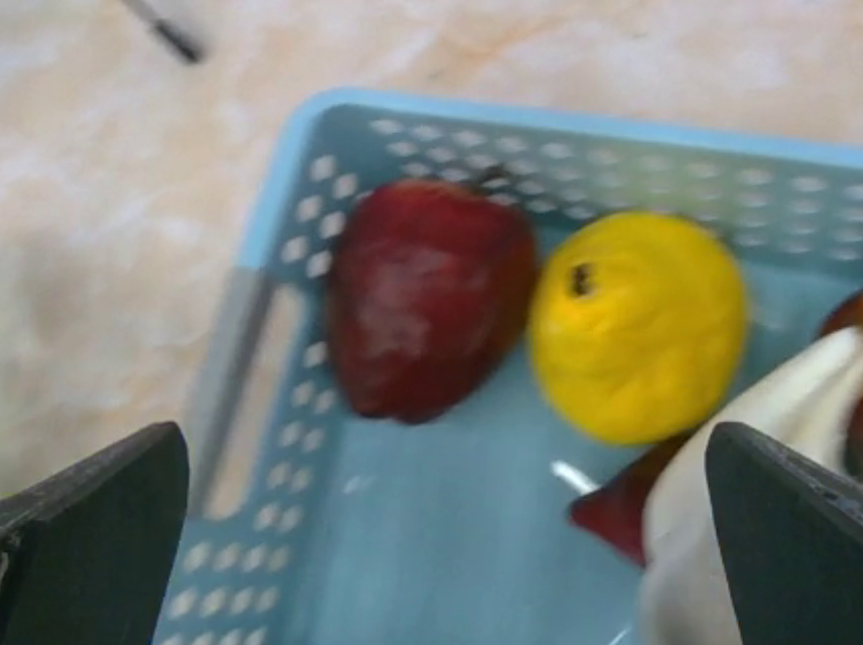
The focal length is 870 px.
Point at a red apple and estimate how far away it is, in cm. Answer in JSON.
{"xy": [435, 256], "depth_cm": 27.0}
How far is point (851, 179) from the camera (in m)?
0.237
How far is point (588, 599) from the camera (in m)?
0.299
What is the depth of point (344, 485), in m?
0.336
